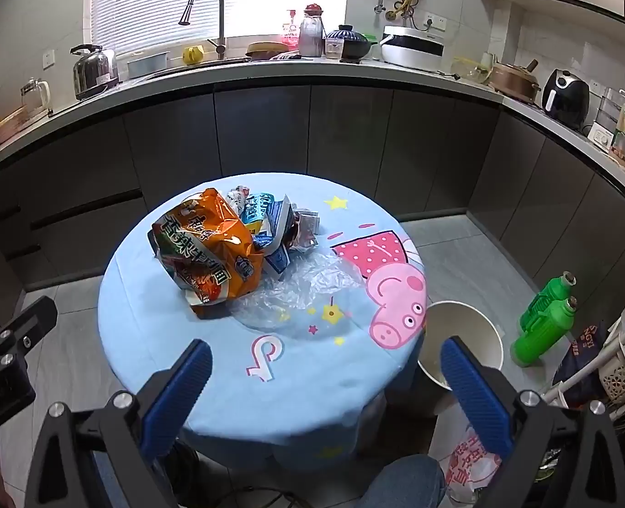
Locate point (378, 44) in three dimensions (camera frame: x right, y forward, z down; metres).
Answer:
(0.325, 1.127, -1.095)

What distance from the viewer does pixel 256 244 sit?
1.229 ft

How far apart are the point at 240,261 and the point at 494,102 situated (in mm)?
1468

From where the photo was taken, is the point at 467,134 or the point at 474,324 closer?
the point at 474,324

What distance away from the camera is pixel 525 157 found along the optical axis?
103.1 cm

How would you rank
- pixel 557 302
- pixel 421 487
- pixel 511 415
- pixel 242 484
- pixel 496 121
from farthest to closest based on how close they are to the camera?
pixel 496 121 → pixel 557 302 → pixel 242 484 → pixel 421 487 → pixel 511 415

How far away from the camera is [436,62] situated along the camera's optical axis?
39.80 inches

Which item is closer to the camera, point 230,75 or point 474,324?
point 474,324

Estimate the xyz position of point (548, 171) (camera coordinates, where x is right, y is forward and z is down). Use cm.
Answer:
(108.2, 91.3, -39.7)

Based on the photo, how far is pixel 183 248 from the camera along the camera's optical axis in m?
0.34

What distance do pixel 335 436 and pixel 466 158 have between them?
4.790ft

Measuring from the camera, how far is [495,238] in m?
1.36

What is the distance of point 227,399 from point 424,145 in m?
1.27

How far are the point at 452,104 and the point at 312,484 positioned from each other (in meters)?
1.55

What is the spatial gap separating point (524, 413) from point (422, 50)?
140.7 centimetres

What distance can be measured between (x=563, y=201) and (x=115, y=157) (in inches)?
72.96

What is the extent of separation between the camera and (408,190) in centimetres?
133.2

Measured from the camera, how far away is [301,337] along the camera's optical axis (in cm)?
34.8

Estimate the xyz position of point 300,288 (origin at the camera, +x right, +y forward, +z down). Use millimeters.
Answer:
(-17, 398, 49)

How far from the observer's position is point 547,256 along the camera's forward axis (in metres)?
1.01

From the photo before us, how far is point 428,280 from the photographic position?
118.3 cm

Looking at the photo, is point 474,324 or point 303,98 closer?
point 474,324

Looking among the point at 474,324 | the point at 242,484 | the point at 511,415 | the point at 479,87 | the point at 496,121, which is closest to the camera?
the point at 511,415
